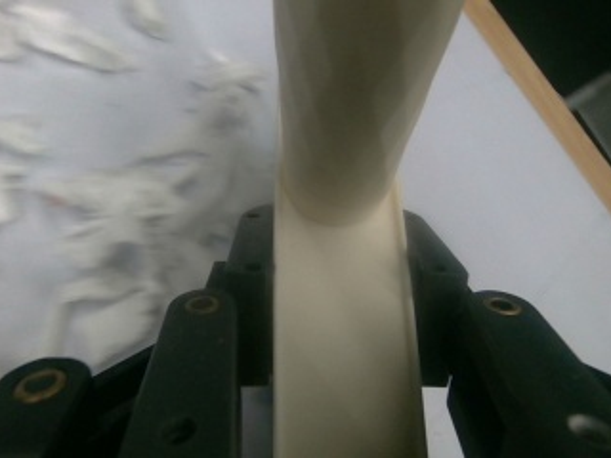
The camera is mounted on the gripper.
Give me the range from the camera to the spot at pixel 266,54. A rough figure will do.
20 centimeters from the camera.

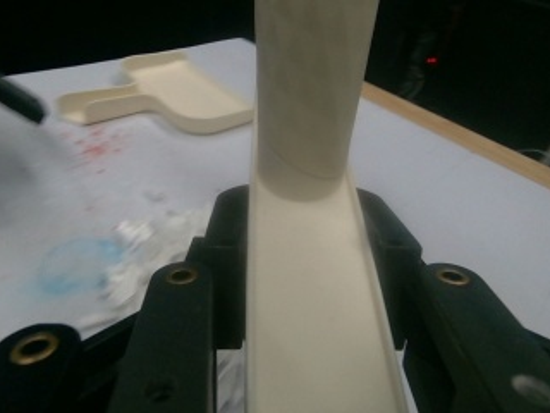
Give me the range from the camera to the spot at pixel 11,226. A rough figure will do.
24 centimeters from the camera.

